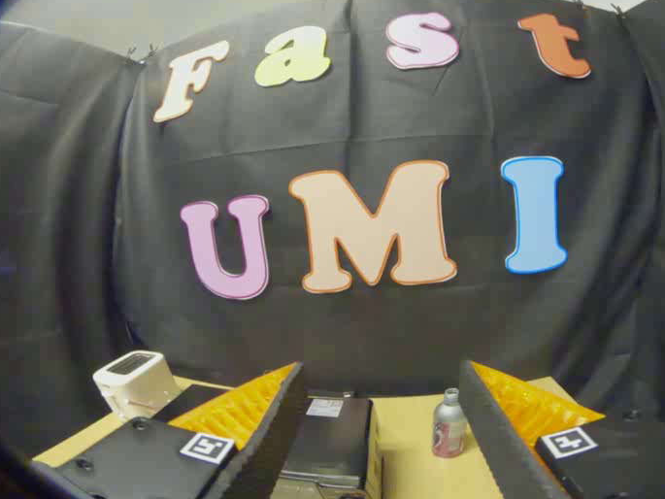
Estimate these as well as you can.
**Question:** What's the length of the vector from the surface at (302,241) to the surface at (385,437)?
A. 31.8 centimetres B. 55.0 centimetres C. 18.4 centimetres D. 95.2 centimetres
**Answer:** B

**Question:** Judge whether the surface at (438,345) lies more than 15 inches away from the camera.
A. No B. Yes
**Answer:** B

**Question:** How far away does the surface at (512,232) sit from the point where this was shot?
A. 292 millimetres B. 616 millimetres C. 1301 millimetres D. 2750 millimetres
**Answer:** B

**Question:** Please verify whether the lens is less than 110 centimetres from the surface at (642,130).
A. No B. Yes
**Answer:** B

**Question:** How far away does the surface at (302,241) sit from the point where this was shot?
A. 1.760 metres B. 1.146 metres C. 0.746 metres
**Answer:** C

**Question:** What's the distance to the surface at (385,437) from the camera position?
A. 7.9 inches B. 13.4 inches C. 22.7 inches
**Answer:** C

